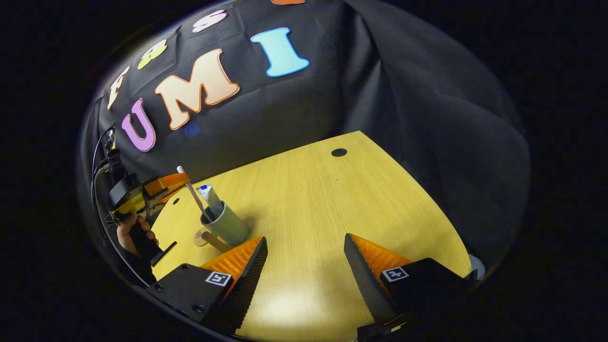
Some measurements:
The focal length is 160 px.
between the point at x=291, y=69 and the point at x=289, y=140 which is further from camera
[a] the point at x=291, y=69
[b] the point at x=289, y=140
b
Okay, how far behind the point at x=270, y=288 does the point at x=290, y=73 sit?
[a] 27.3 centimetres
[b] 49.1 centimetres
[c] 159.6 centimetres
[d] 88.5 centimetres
a
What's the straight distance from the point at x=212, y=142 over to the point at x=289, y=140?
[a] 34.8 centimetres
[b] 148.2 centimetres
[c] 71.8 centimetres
a
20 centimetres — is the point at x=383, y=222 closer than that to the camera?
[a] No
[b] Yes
a
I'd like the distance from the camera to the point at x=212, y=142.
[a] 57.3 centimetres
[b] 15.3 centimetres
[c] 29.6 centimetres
a
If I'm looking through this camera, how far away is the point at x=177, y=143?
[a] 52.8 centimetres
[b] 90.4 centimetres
a
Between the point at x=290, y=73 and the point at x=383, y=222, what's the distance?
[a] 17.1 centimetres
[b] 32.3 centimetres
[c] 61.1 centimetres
c
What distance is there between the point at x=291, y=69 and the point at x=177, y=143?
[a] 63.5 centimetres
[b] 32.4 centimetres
a
